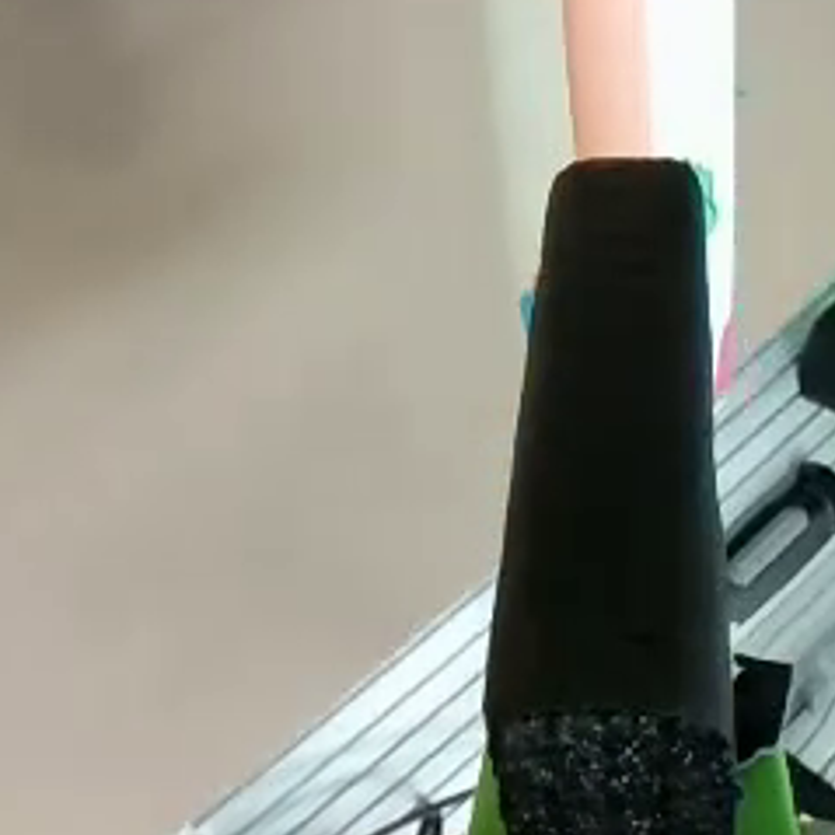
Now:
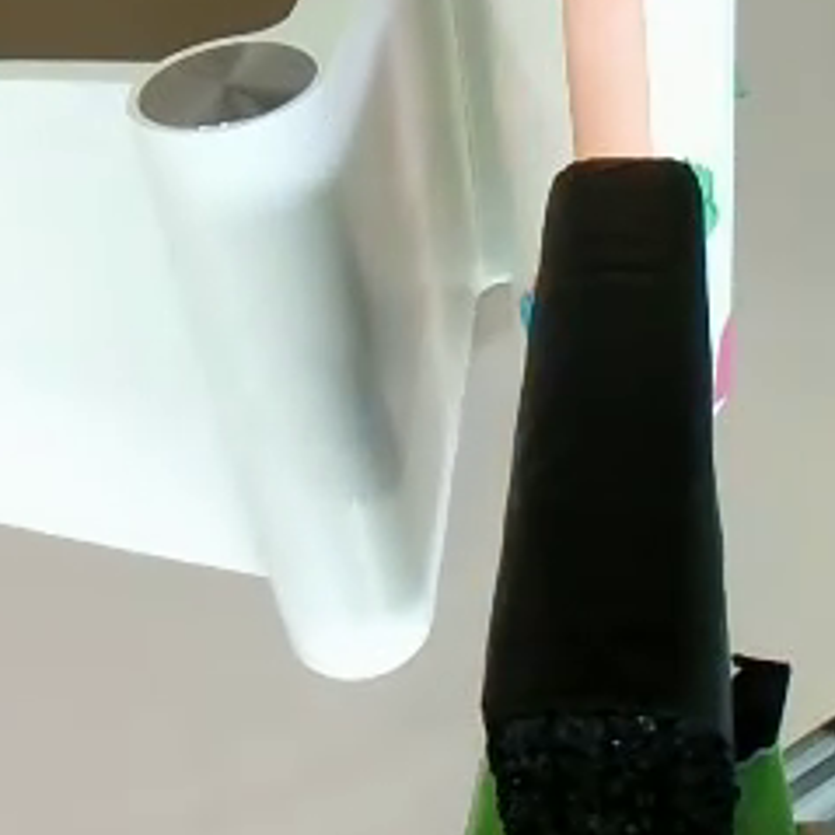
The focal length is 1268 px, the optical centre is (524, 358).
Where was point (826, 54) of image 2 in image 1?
out of view
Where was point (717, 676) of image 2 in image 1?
on the gripper
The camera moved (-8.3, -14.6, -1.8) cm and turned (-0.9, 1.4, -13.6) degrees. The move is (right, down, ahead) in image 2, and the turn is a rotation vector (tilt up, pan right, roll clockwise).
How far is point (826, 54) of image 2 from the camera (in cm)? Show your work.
Match in image 1: out of view, so can't triangulate
Depth ~ 32.0 cm
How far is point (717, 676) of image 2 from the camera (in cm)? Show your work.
Match in image 1: it moves with the camera, so can't triangulate
Depth ~ 10.4 cm
